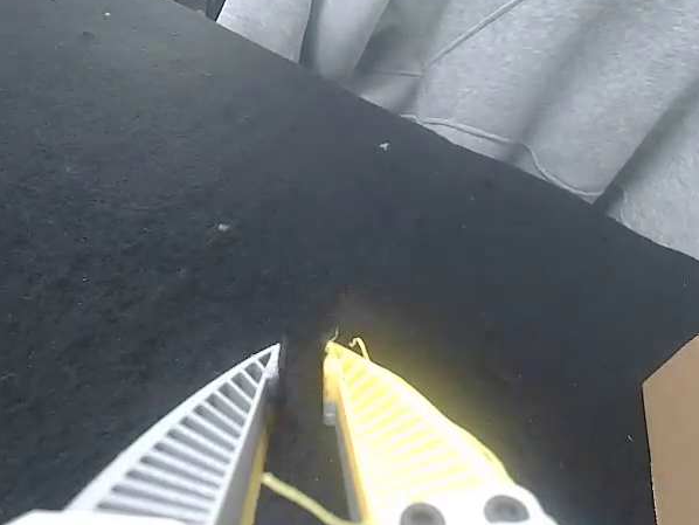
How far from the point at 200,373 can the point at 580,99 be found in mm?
472

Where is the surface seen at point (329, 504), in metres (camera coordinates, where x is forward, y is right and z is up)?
(0.203, -0.008, -0.092)

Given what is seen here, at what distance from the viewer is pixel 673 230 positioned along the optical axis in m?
0.503

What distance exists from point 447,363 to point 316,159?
0.526ft

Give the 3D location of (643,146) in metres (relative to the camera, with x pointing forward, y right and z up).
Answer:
(0.548, 0.300, 0.118)

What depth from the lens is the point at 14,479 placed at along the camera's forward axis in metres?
0.177

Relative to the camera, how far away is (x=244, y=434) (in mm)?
99

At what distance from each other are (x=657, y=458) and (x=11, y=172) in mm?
346

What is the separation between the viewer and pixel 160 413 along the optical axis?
0.205 metres

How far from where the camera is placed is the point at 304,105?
38.8 centimetres

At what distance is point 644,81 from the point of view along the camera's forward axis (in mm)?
505

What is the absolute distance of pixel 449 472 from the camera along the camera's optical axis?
89mm

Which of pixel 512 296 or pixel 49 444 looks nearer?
pixel 49 444

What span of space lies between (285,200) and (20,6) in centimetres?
24.5

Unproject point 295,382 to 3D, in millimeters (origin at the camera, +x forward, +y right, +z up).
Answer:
(233, -24, -53)

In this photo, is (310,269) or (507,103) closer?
(310,269)

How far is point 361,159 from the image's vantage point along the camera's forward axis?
14.35 inches

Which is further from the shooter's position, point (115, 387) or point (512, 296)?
point (512, 296)

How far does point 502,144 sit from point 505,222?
0.782ft

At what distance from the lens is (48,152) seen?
0.924 ft

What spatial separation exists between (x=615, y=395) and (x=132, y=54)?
0.371 meters

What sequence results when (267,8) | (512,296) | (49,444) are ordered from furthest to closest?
(267,8) > (512,296) > (49,444)

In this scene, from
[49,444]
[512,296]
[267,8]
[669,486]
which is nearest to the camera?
[49,444]
